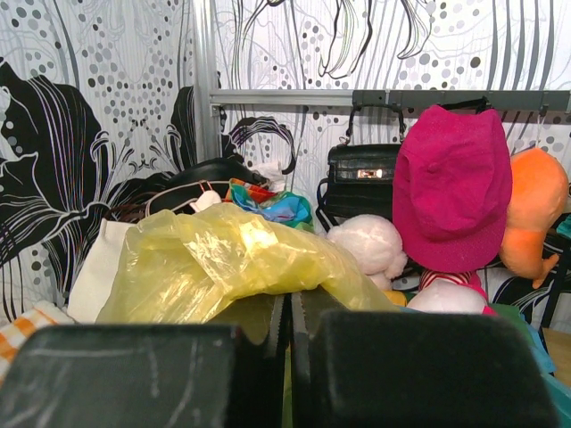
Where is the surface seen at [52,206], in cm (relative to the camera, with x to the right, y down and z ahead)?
(-40.5, -2.2, 59.1)

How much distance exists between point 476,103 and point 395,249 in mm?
261

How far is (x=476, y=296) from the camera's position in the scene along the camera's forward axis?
54.5 cm

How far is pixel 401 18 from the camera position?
1.944ft

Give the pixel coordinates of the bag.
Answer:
(222, 259)

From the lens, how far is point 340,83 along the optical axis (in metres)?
0.678

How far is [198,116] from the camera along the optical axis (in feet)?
2.766

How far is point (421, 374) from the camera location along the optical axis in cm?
3.0

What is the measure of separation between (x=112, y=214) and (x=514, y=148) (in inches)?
29.41

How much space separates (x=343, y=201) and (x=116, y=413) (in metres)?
0.656

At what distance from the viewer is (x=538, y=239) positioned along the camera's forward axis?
0.520 meters

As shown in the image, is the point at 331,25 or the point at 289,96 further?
the point at 289,96

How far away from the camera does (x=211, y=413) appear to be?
2.9 cm

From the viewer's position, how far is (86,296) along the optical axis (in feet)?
1.896

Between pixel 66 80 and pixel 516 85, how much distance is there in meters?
0.731

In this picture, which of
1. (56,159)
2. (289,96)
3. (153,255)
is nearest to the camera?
(153,255)

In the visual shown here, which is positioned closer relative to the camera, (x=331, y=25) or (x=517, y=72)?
(x=517, y=72)

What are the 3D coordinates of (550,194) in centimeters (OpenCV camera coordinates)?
(37.5, -3.4, 48.8)
